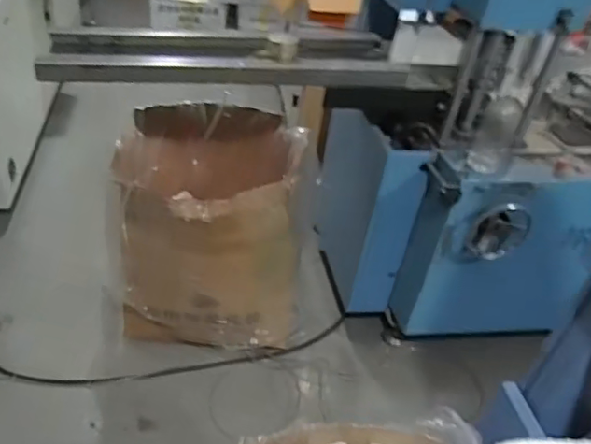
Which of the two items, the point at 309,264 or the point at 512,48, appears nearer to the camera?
the point at 512,48

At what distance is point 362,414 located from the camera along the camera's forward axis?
1667 mm

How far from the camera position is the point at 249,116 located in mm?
1971

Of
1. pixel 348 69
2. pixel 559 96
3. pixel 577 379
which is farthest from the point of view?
pixel 559 96

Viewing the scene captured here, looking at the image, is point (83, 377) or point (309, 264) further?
point (309, 264)

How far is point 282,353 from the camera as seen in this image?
1937mm

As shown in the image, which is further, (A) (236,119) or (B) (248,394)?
(A) (236,119)

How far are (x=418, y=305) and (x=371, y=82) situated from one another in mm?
707

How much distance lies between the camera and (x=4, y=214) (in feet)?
7.772

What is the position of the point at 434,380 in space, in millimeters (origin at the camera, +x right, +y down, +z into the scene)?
(493, 579, 1951)

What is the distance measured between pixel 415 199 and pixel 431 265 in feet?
0.691

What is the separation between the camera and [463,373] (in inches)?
74.02

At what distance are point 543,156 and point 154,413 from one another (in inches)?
55.51

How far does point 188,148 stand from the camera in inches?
78.13

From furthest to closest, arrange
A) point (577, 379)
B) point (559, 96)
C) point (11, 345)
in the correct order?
point (559, 96) > point (11, 345) > point (577, 379)

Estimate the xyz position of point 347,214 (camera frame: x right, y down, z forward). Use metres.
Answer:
(0.173, -0.013, 1.935)

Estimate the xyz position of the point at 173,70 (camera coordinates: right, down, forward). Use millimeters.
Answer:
(-326, -385, 1468)

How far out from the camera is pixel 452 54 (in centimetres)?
164.6

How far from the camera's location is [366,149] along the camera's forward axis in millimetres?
1814

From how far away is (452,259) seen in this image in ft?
5.541

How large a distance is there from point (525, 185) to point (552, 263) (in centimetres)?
23.3

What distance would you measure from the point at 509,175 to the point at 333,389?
807mm

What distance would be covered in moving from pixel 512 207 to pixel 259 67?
2.621ft
